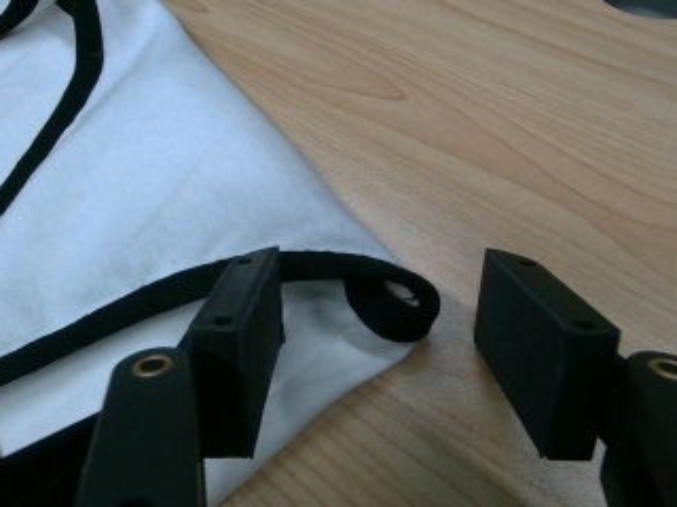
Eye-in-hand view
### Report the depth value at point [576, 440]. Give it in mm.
roughly 70 mm

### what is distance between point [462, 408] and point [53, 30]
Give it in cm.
roughly 21.1 cm

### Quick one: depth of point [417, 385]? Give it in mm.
roughly 105 mm

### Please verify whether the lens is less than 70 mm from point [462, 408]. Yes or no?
no

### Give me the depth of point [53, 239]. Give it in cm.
roughly 12.6 cm

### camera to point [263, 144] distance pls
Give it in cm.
roughly 12.7 cm

